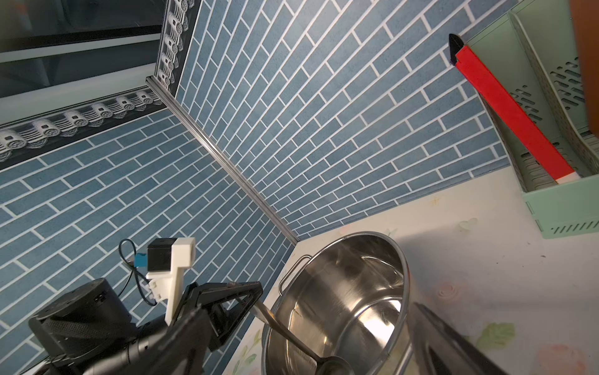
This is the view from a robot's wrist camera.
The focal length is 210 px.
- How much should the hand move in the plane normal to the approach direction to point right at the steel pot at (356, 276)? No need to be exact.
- 0.11 m right / 0.26 m down
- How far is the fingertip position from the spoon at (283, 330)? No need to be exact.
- 0.27 m
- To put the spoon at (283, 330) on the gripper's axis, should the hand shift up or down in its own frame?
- down
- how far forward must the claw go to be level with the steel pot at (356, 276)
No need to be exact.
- 0.27 m
